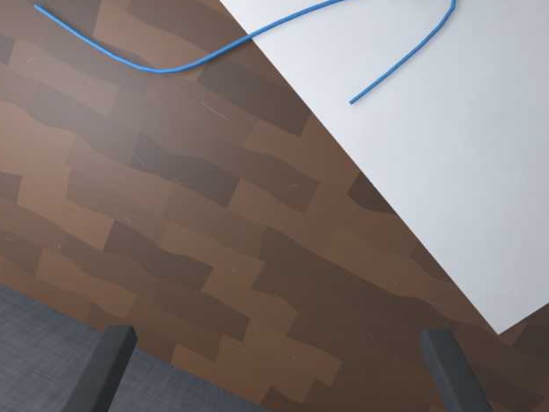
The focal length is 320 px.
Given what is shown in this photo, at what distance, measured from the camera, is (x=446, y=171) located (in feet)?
0.980

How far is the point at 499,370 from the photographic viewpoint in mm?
335

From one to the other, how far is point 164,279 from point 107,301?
2.85 inches

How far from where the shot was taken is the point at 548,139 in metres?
0.287

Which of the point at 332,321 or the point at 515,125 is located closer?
the point at 515,125

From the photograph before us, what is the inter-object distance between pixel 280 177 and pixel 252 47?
120 mm

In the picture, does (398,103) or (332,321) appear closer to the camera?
(398,103)

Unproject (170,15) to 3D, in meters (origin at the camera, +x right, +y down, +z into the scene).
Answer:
(-0.094, -0.172, 0.293)

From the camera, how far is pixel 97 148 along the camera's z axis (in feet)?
1.058

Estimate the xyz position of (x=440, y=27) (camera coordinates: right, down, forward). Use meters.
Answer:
(0.140, -0.150, 0.274)

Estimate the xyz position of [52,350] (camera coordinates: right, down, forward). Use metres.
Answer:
(-0.246, 0.160, 0.359)

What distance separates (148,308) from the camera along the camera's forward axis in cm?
35.3

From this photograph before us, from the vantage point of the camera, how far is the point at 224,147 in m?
0.312

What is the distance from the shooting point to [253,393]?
36.3cm

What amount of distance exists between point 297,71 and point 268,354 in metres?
0.290

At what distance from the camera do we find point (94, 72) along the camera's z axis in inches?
12.13

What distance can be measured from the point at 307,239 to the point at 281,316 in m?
0.089

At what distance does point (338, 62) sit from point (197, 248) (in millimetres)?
224

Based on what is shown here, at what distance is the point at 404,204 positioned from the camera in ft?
1.009

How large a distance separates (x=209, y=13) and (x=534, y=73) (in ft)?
0.940
